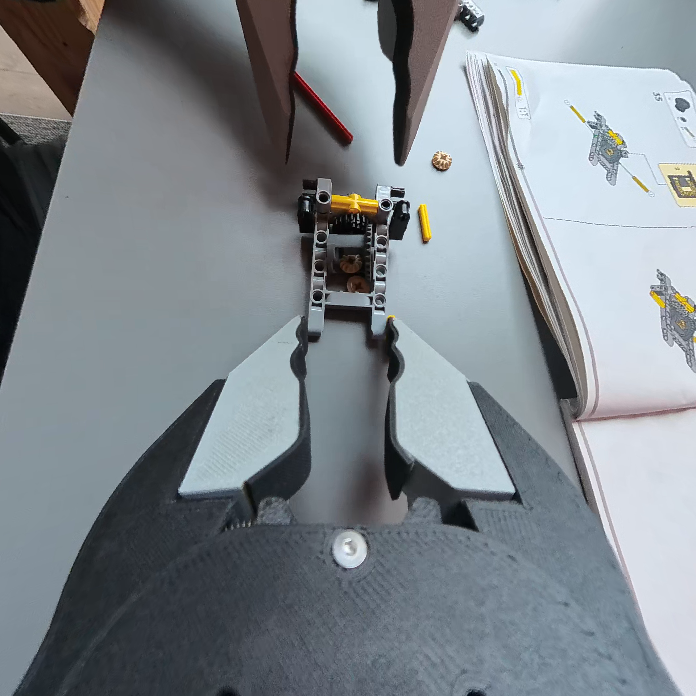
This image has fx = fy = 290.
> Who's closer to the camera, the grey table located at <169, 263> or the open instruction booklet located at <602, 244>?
The grey table is closer.
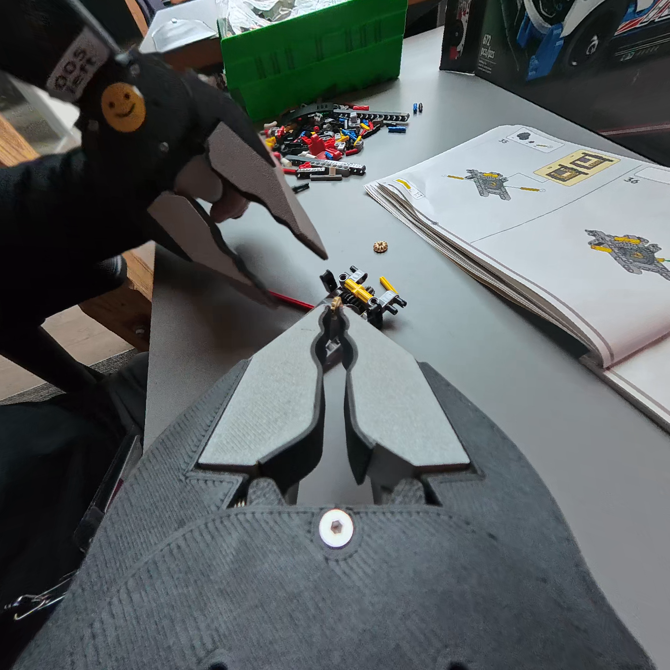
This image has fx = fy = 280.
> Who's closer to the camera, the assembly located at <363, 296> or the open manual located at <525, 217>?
The assembly is closer.
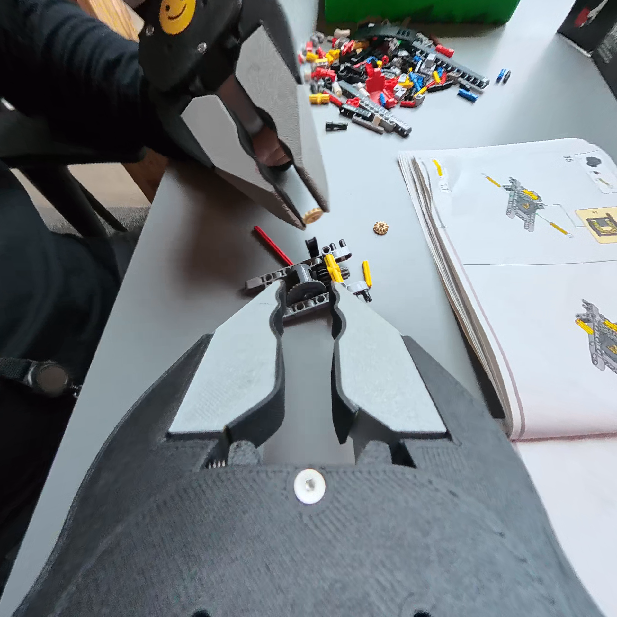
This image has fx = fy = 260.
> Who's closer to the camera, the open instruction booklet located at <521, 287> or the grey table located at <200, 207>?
The open instruction booklet is closer.
